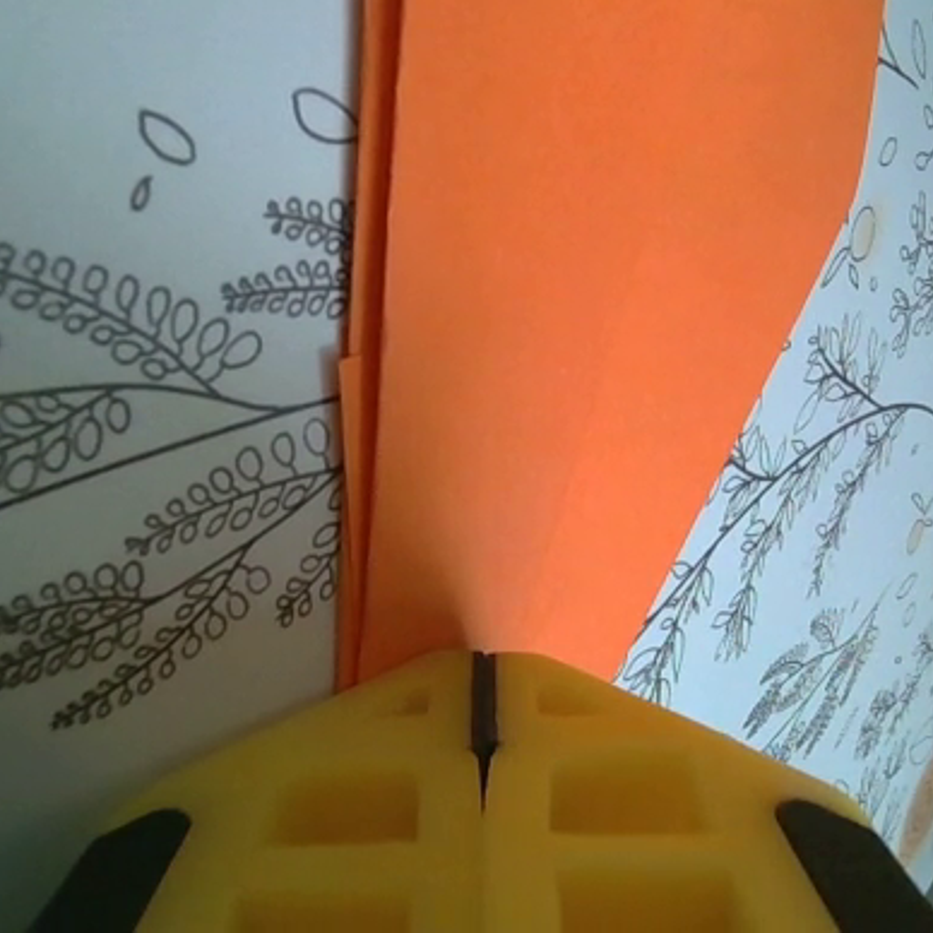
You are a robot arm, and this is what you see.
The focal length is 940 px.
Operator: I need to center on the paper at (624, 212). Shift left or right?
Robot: Right.
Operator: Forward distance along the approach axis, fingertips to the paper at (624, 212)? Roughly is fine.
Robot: 1 inch.
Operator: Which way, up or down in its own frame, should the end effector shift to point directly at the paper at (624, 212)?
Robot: You'd move up.
